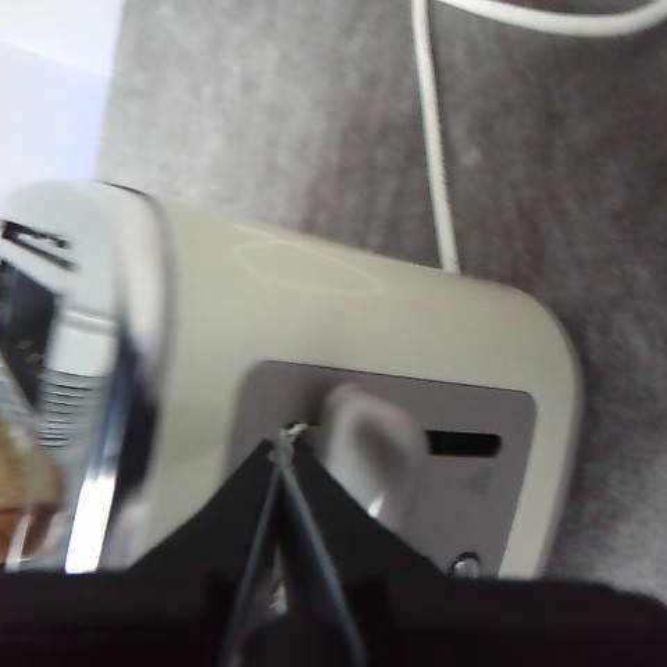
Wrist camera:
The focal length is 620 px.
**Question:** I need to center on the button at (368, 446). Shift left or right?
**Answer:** I'm going with right.

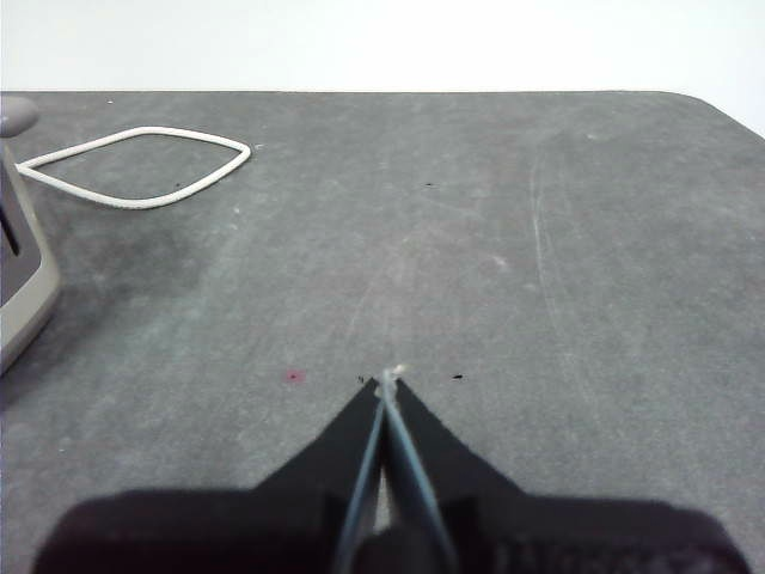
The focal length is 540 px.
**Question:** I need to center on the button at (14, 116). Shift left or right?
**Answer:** I'm going with left.

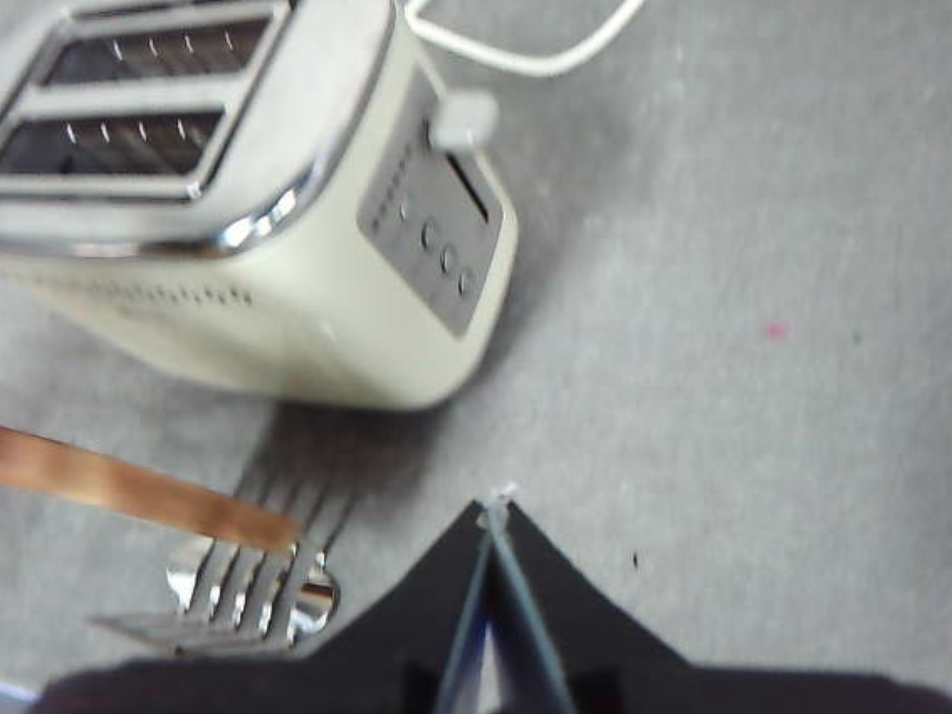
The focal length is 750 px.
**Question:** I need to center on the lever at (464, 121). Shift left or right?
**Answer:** I'm going with left.

